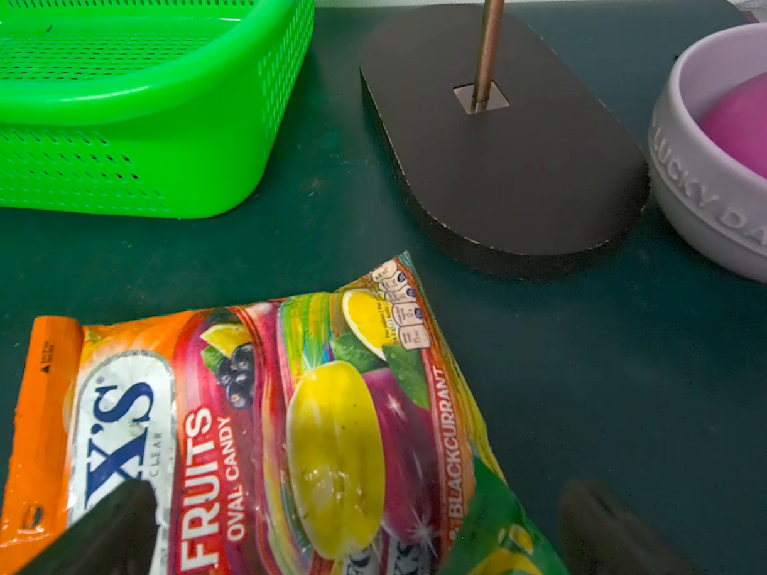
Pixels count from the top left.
If this photo were printed and then turned round through a half circle, which side would the empty basket seen at column 29, row 100 be on, right or left?
Answer: Right
For someone behind the camera facing the same way, is the small orange bag seen at column 232, row 419 on their left-hand side?
Answer: Yes
